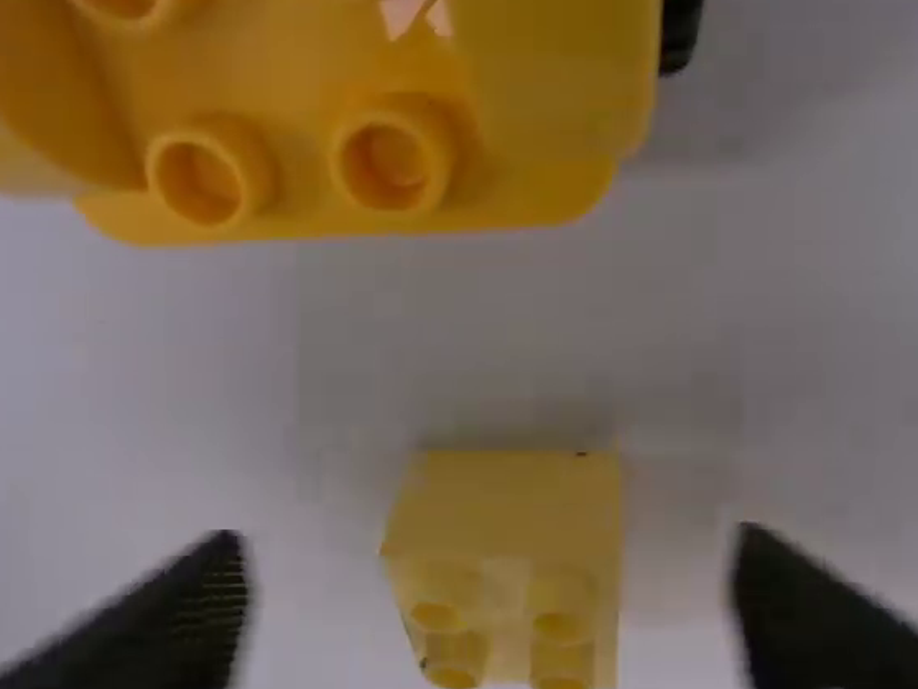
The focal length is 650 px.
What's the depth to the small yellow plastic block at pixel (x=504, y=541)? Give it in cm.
8.1 cm
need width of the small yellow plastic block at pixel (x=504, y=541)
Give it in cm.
2.9 cm
